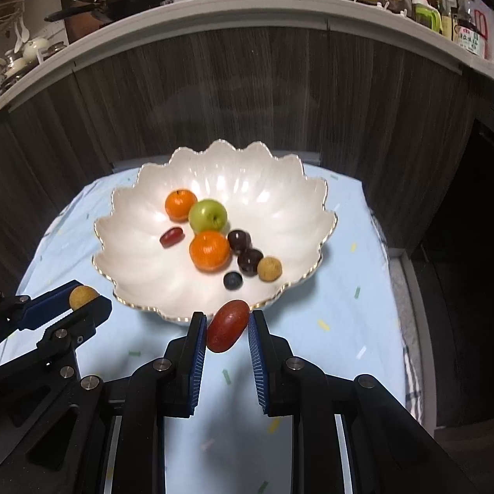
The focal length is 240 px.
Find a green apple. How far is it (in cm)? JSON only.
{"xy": [207, 216], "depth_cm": 28.9}
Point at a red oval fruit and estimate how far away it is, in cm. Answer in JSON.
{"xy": [230, 320], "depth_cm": 11.8}
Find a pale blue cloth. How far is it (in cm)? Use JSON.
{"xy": [228, 448], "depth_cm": 16.7}
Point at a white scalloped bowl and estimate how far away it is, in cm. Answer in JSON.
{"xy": [267, 197], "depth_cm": 33.9}
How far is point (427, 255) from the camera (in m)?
0.576
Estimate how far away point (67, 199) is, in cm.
76.7
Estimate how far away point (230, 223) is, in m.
0.336
